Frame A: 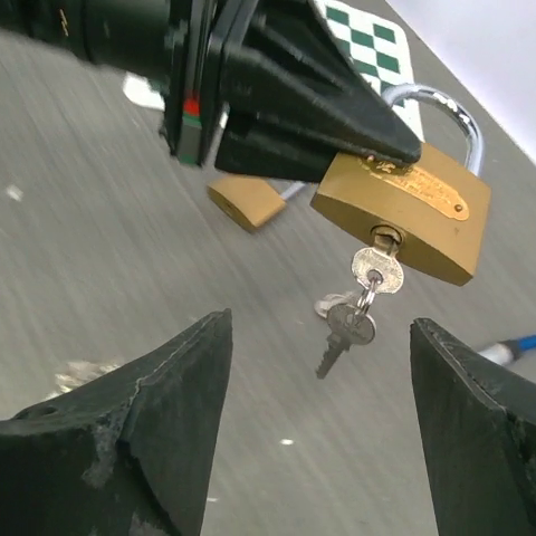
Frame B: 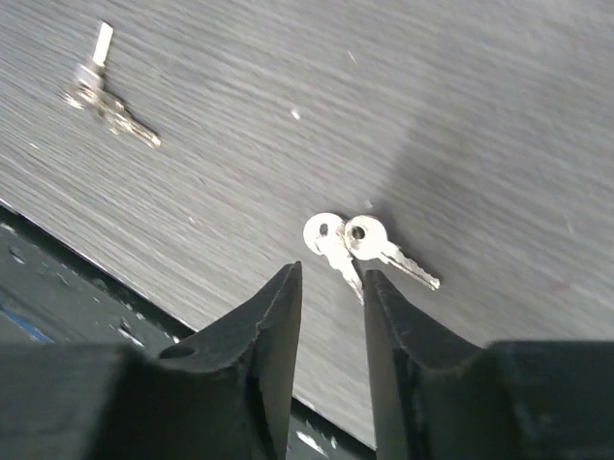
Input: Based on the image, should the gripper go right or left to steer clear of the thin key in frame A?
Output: Left.
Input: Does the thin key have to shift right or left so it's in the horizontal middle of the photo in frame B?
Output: Right.
